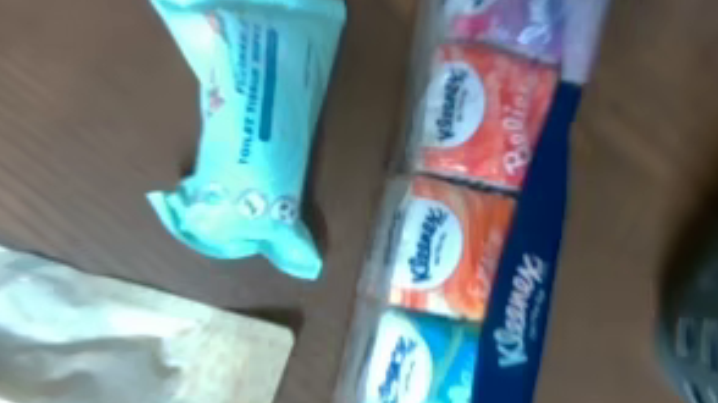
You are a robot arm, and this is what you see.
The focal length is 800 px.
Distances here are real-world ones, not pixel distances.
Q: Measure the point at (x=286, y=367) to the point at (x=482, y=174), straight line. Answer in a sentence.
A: The distance is about 12.6 cm.
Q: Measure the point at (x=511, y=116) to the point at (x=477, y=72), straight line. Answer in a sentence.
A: The distance is about 2.2 cm.
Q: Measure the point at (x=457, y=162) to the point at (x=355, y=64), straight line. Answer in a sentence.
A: The distance is about 8.6 cm.
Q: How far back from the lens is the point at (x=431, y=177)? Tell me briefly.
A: Looks like 31.9 cm.
